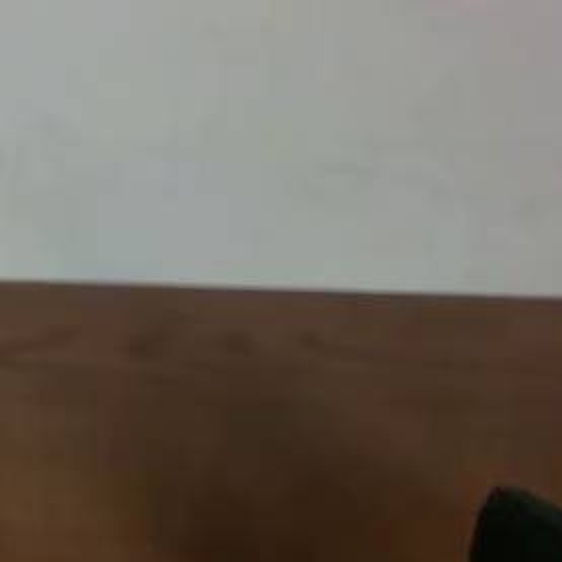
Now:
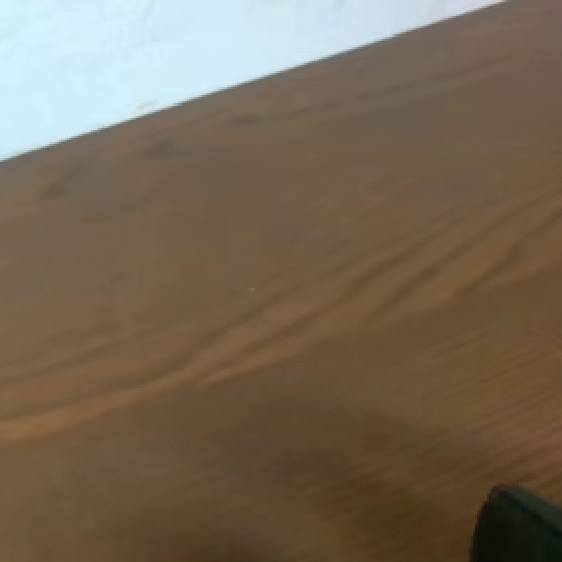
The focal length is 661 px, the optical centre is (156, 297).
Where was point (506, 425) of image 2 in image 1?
out of view
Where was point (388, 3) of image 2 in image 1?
[462, 271]
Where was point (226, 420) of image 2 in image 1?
out of view
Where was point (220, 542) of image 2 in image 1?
out of view
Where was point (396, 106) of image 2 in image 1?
[434, 390]
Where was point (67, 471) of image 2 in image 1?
out of view
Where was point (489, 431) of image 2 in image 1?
out of view
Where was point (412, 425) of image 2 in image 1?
out of view
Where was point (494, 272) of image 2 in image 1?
out of view
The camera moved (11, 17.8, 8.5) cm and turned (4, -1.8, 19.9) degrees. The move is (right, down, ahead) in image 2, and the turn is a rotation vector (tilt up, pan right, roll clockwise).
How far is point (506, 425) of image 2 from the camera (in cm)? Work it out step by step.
Match in image 1: out of view, so can't triangulate
Depth by eye ≈ 27.2 cm
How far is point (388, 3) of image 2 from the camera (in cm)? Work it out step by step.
Match in image 1: (462, 271)
Lens distortion: small
Without the rotation = (462, 271) rotated by (-4, 1.8, -19.9) degrees = (466, 209)
Parallax in y = 209 − 3 = 206 px
Pixels from centre = 209 − 297 = -88 px
Depth = (focal length × move down − pixels from centre × move ahead) / parallax = (661 × 17.8 − (-88) × 8.5) / 206 = (11765.8 − (-748)) / 206 = 12513.8 / 206 = 60.7 cm
